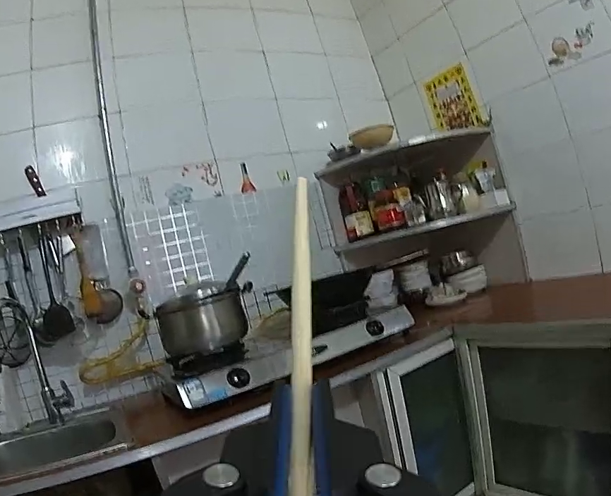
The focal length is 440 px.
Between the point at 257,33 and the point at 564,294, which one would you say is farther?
the point at 257,33

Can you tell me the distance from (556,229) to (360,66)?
4.070 ft

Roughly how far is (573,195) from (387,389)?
99.4cm

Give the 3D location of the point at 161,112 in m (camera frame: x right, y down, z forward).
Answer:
(-0.540, -0.522, 1.535)

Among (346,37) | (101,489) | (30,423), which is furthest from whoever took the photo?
(346,37)

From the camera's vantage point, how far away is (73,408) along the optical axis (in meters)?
1.152

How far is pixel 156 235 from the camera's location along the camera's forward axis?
1.452 m

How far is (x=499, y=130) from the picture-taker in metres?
1.591

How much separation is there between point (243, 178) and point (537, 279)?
1.235m

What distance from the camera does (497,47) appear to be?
149.8 centimetres

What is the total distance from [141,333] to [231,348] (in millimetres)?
415

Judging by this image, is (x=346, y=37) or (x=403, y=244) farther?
(x=346, y=37)

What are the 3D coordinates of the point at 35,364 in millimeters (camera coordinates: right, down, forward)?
(-794, 331, 1066)

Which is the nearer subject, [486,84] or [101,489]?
[101,489]

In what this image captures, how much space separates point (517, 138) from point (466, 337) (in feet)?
2.780

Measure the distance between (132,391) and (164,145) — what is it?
0.883 m

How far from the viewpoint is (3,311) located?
1.131 metres

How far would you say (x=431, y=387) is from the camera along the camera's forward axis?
1194mm

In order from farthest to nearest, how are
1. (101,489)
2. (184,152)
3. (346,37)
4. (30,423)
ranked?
(346,37) → (184,152) → (30,423) → (101,489)

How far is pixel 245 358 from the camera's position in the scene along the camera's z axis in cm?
105.5

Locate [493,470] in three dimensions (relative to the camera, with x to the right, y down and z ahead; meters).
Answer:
(0.631, 0.729, 1.208)

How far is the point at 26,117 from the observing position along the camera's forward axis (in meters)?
1.282

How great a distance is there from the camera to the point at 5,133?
4.058ft
